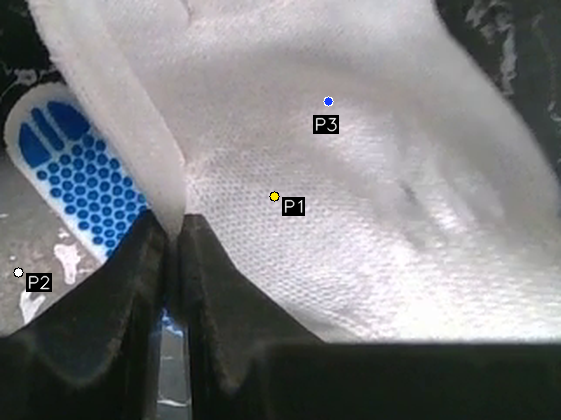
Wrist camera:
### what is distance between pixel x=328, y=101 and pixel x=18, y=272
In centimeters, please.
around 11.1 centimetres

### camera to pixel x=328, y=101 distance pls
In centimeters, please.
around 18.0 centimetres

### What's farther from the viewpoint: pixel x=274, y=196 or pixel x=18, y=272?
pixel x=18, y=272

